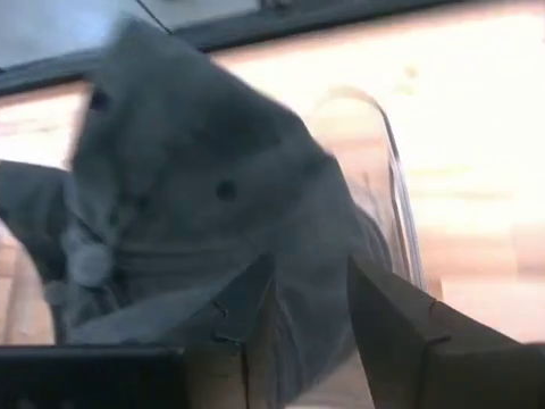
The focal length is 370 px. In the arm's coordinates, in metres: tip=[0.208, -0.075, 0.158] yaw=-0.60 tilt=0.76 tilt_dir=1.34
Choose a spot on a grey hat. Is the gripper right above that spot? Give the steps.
Grey hat: at (181, 192)
Going straight down, the gripper lands at: (375, 309)
Error right in the image ≈ -0.085 m
Error up in the image ≈ 0.053 m
Image right, in the arm's axes = (cos(yaw), sin(yaw)) = (cos(-0.60), sin(-0.60)) = (0.825, -0.565)
Image up, in the arm's axes = (-sin(yaw), cos(yaw)) = (0.565, 0.825)
Move = error right × image right + error up × image up = -0.085 × (0.825, -0.565) + 0.053 × (0.565, 0.825) = (-0.040, 0.092) m
Target = tip + move = (0.208, -0.075) + (-0.040, 0.092) = (0.168, 0.017) m
Distance to move = √((-0.040)² + 0.092²) = 0.100 m
Lined up (within 0.02 m)? 0.100 ≥ 0.02, so no
